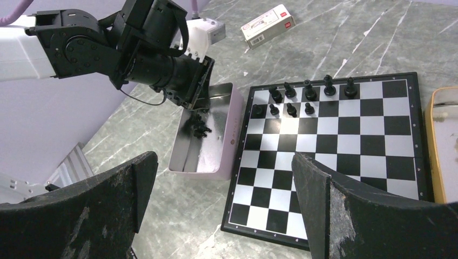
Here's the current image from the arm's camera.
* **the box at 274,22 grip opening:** 2.4 in
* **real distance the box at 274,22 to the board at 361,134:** 12.4 in
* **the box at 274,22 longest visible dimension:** 4.3 in
